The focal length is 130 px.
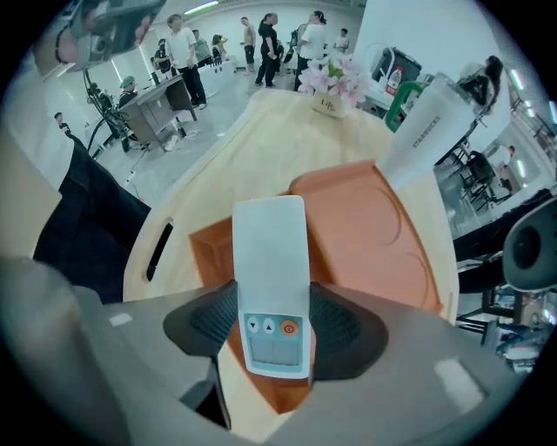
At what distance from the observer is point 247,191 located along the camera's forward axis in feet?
0.791

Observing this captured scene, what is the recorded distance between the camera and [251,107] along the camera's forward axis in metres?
0.353

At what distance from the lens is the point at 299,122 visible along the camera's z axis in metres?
0.322

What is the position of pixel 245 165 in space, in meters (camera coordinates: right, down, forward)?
(-0.066, -0.113, 0.263)

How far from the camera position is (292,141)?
11.46 inches

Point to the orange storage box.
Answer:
[365, 236]

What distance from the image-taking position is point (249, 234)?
10.3 centimetres

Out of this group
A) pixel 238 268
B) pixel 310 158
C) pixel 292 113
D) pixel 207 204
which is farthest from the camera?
pixel 292 113

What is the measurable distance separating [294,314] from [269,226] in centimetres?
7.3

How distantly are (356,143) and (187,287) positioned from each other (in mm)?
501

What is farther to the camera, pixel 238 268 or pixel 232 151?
pixel 232 151

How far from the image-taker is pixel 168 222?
21.3cm

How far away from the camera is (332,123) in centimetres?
32.8

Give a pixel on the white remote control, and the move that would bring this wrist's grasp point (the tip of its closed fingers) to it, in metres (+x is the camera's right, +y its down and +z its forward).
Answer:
(271, 262), offset (0.002, -0.020, -0.008)

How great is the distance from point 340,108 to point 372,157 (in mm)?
181

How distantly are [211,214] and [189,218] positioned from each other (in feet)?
0.153

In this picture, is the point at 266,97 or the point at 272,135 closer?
the point at 272,135

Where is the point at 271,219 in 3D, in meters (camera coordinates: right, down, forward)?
(-0.004, 0.000, 0.103)

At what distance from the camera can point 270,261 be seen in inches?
3.88
